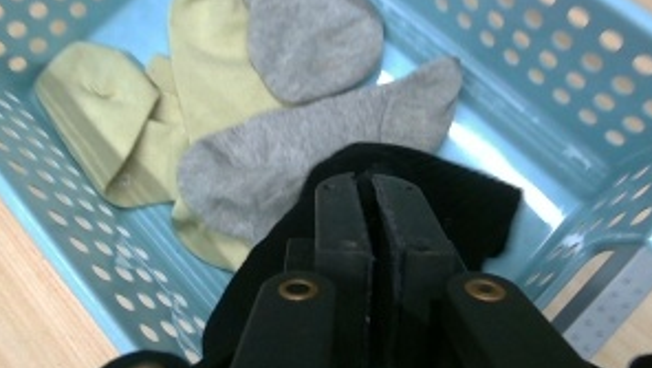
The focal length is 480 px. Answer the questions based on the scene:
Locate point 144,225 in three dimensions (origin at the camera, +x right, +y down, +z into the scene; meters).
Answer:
(-0.096, 0.022, 0.252)

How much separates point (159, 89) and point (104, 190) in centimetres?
6.4

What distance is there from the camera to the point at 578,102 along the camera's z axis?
0.218m

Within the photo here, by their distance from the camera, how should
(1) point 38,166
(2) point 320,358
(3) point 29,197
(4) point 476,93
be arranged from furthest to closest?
(4) point 476,93 > (1) point 38,166 > (3) point 29,197 > (2) point 320,358

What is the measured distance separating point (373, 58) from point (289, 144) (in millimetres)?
67

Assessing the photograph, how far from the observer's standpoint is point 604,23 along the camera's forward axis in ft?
0.580

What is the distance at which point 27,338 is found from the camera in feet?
0.814

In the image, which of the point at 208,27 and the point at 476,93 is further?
the point at 208,27

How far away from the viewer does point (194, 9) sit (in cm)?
27.7

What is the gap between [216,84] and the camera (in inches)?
10.23

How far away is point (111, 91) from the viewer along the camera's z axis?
0.267 m

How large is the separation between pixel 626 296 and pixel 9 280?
11.27 inches

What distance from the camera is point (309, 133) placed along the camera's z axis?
0.237m

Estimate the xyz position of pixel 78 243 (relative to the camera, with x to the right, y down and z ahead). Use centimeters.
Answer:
(-9.7, 2.3, 18.5)

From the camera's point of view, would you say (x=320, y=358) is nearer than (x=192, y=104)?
Yes

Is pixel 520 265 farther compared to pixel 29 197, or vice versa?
pixel 520 265

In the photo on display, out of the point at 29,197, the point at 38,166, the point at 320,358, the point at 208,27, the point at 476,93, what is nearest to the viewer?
the point at 320,358

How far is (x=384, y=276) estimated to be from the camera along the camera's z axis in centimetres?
8.5

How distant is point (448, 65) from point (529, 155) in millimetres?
61

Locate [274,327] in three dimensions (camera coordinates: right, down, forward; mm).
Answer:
(-7, 19, 64)

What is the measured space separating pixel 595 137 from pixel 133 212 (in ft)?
0.771

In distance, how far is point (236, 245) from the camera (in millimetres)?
238

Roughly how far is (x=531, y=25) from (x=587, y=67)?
0.029 m
